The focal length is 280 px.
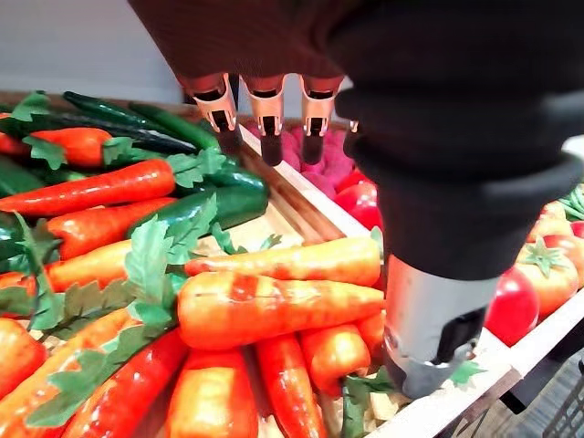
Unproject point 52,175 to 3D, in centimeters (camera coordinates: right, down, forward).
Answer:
(-25.0, -5.2, 27.9)

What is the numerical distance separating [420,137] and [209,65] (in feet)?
0.23

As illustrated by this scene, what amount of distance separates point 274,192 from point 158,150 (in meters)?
0.16

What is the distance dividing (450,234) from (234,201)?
269 millimetres

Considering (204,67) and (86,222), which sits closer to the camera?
(204,67)

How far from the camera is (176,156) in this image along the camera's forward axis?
31.7 centimetres

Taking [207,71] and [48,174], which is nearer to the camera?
[207,71]

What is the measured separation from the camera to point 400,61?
4.9cm

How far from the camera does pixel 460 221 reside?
0.06 m

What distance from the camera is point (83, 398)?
4.91 inches

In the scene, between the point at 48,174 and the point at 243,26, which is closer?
the point at 243,26

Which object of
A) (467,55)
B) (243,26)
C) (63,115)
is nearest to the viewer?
(467,55)

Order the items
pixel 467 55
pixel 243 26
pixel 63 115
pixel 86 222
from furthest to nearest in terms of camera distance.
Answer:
pixel 63 115 > pixel 86 222 > pixel 243 26 > pixel 467 55

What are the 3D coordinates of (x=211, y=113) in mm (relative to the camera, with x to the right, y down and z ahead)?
(-45, -58, 140)

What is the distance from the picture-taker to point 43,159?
0.897ft

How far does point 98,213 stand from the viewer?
243 millimetres

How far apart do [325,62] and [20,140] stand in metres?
0.35

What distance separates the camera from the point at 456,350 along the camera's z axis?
0.283ft

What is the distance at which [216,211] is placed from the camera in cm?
28.3

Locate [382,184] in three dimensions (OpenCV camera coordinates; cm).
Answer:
(2.0, -1.0, 6.7)

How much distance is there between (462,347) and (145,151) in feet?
1.23

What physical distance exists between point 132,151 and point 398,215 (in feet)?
1.13

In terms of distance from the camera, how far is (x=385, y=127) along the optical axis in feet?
0.19
